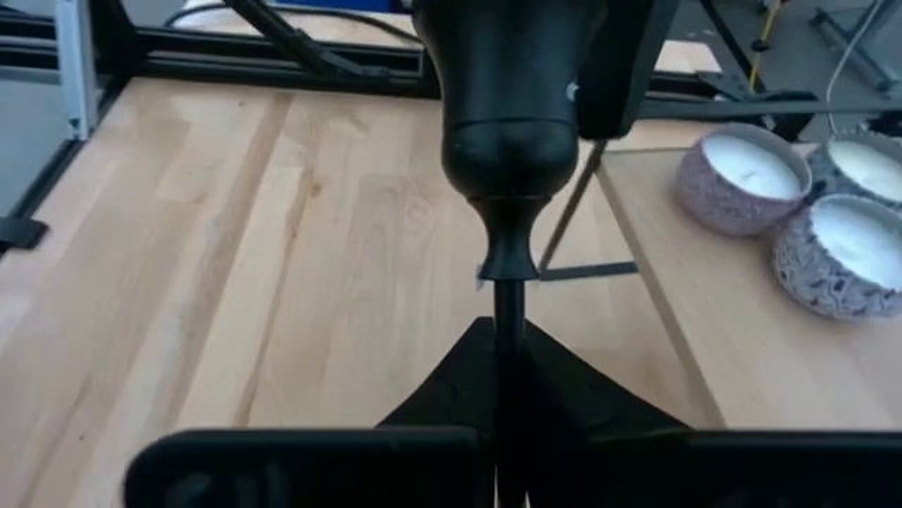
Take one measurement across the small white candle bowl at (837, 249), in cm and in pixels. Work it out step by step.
Real size ~ 6.2 cm
Opposite edges: (837, 195), (837, 318)
Apparent size = 318 - 195 = 123 px
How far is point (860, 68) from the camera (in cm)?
237.2
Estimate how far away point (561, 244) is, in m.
0.43
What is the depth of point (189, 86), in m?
0.53
